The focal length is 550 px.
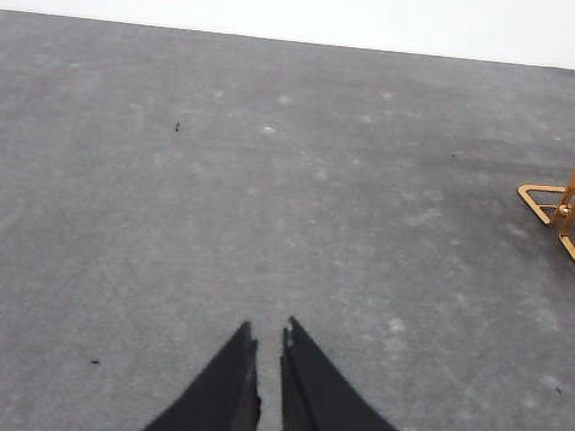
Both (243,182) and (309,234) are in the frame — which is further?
(243,182)

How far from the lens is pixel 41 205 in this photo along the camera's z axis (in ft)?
1.120

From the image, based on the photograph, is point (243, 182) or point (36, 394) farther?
point (243, 182)

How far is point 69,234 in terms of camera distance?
321mm

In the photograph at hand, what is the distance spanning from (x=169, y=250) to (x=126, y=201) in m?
0.060

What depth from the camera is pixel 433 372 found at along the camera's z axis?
0.892 feet

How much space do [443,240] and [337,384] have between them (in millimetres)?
289

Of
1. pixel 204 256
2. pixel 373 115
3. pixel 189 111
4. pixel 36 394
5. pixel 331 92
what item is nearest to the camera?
pixel 36 394

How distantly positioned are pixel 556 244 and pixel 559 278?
0.039 meters

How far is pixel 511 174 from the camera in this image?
0.461 metres

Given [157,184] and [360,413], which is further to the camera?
[157,184]

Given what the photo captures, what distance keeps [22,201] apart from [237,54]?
1.173 feet

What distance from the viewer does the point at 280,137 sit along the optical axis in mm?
469

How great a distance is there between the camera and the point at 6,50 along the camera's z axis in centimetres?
55.9

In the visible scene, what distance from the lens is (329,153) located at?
45.3cm

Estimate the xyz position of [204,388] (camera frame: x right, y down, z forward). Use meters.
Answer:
(-0.014, 0.030, 0.094)

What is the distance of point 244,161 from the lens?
425mm

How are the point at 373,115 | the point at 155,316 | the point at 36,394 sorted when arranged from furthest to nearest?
the point at 373,115
the point at 155,316
the point at 36,394

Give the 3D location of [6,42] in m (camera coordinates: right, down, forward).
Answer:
(-0.300, -0.185, 0.577)

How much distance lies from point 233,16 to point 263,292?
1.588 ft

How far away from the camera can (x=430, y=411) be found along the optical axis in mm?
253

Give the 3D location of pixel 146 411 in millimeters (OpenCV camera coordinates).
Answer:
(-59, 83, 232)

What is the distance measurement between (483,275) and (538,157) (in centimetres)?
20.5
